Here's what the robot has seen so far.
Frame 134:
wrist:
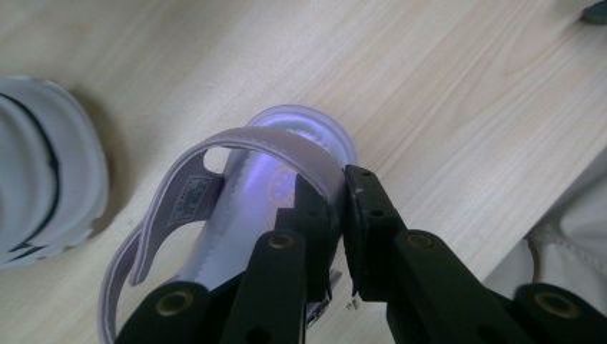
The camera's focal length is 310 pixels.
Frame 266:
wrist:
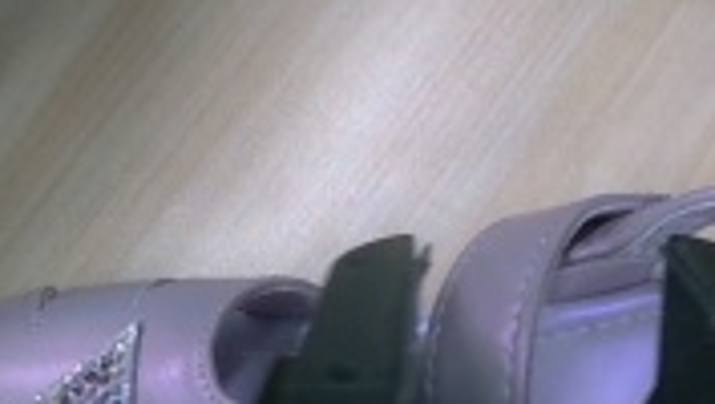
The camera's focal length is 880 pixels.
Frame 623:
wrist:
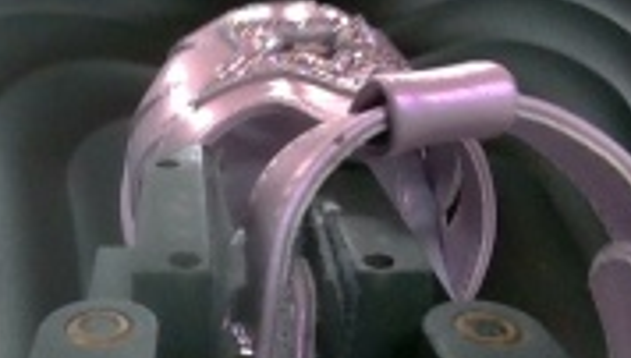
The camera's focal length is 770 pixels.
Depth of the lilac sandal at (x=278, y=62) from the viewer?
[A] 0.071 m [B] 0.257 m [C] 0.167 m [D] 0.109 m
C
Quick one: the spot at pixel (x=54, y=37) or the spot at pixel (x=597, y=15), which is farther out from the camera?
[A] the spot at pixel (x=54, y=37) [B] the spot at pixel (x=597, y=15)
B
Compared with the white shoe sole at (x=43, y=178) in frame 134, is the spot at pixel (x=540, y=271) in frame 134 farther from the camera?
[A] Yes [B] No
A
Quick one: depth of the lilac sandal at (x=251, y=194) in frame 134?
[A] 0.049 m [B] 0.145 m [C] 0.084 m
B
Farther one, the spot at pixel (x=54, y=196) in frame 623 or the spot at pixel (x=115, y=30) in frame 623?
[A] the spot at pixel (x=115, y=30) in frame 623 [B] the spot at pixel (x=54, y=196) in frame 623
A
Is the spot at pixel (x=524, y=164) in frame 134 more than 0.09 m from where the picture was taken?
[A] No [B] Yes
B
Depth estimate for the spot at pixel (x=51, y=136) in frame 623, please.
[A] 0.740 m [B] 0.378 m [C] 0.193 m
C
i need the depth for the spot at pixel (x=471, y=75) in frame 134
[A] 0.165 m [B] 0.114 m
A
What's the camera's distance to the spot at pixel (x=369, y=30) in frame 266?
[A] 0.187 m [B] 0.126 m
A
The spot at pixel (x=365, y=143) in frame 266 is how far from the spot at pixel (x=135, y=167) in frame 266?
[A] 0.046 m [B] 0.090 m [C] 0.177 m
A
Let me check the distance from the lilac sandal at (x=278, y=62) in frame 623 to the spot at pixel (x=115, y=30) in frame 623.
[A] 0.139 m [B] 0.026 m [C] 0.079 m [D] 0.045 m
C
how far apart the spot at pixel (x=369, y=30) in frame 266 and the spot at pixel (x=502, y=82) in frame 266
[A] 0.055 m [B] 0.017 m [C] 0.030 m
C
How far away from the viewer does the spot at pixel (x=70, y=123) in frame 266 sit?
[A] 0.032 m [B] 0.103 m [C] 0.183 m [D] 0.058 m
C
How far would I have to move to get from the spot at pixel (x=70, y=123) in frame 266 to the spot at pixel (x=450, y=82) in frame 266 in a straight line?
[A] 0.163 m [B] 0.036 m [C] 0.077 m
C
